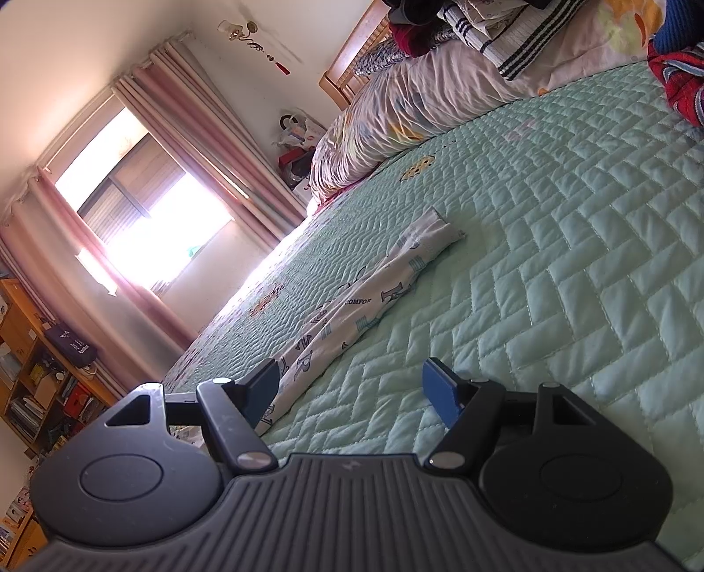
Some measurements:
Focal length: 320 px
<question>Would you say the surface at (344, 23) or the surface at (309, 166) is farther from the camera?</question>
<answer>surface at (309, 166)</answer>
<question>Would you say the surface at (457, 33) or the surface at (321, 102) is farther from the camera?</question>
<answer>surface at (321, 102)</answer>
<question>Would you say the surface at (615, 380) or the surface at (163, 93) is farther from the camera?</question>
<answer>surface at (163, 93)</answer>
<question>depth of the surface at (243, 180)
Measure in cm. Number only.</question>
<answer>228</answer>
